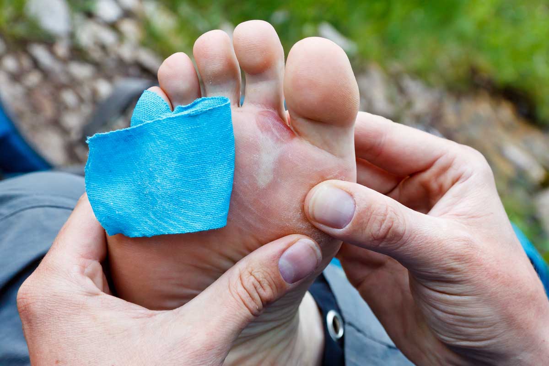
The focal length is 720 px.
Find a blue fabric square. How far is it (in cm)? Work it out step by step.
Location: (164, 169)
Edges: (93, 211), (231, 128)
Size in pixels = sqrt((231 - 93)**2 + (211 - 128)**2) = 161 px
True size ~ 6.8 cm
Distance from the camera = focal length * true size / size in pixels = 720 * 6.8 / 161 = 30.4 cm
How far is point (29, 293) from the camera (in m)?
0.303
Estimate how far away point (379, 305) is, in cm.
39.0
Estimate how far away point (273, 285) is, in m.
0.295
